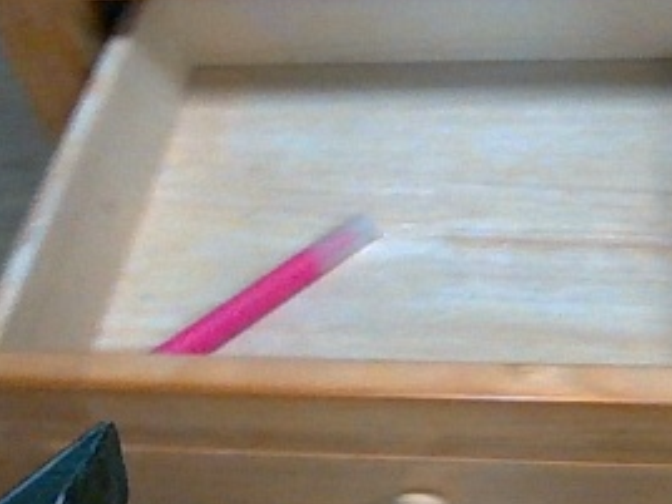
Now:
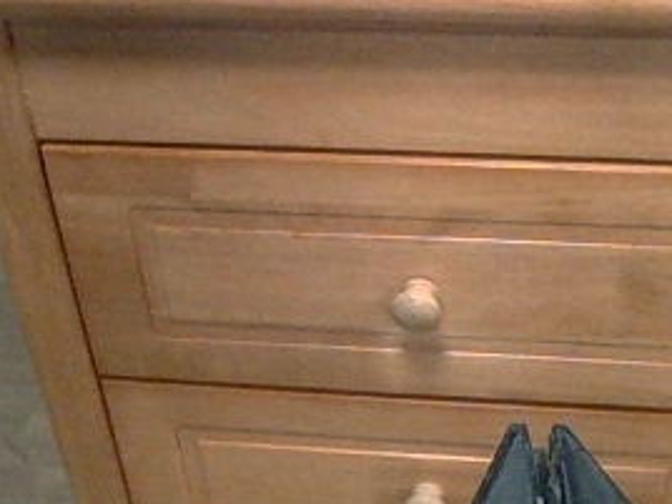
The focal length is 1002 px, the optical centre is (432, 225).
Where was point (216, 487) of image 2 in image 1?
hidden
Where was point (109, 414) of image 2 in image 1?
hidden
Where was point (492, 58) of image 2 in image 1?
out of view
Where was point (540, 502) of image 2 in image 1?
on the gripper
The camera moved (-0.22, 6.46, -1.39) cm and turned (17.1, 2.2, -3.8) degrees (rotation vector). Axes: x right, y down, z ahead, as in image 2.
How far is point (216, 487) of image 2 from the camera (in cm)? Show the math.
Match in image 1: hidden, so can't triangulate
Depth ≈ 59.9 cm
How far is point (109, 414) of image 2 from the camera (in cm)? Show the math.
Match in image 1: hidden, so can't triangulate
Depth ≈ 57.5 cm
